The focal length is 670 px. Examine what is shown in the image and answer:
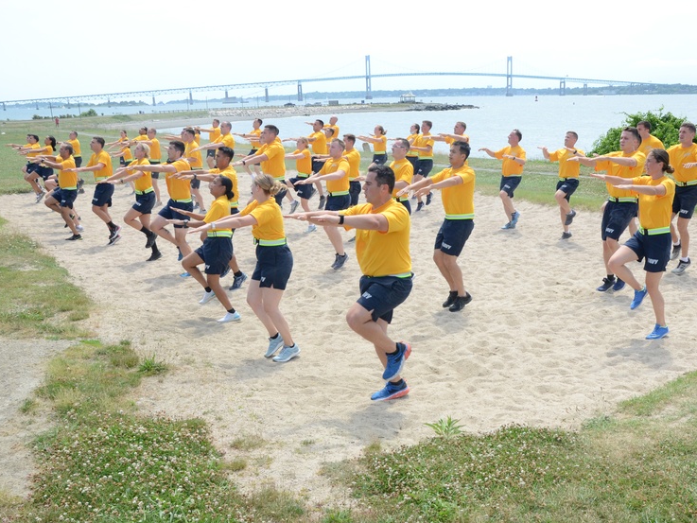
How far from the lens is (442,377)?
687 cm

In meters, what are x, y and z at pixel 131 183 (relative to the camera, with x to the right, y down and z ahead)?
(-6.94, -2.49, 21.89)

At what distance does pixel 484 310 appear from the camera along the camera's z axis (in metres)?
8.89

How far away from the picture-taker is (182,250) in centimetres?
1094

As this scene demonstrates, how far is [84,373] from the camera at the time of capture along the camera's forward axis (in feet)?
21.8

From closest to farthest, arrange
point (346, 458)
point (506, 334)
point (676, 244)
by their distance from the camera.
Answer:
point (346, 458), point (506, 334), point (676, 244)

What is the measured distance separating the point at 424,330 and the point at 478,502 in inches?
163

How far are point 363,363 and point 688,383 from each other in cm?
326

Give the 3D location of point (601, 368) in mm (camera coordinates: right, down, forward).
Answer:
(2636, 1112, 6780)

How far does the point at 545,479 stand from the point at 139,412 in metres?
3.47

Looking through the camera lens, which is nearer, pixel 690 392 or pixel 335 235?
pixel 690 392

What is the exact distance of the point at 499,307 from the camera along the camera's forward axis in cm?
895

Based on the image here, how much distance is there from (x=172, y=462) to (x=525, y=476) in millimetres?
2510

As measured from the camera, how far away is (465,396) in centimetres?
628

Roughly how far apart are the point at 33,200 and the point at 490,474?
59.9ft

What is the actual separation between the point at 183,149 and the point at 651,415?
8.96 metres

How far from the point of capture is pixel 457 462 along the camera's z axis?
4745 millimetres

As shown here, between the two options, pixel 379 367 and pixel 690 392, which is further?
pixel 379 367

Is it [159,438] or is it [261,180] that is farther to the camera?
[261,180]

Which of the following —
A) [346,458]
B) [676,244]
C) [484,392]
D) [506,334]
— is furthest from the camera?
[676,244]

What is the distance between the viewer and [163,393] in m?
6.38

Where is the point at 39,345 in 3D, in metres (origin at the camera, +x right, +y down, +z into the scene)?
(-3.35, 0.91, 7.46)

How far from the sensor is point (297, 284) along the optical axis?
10737mm
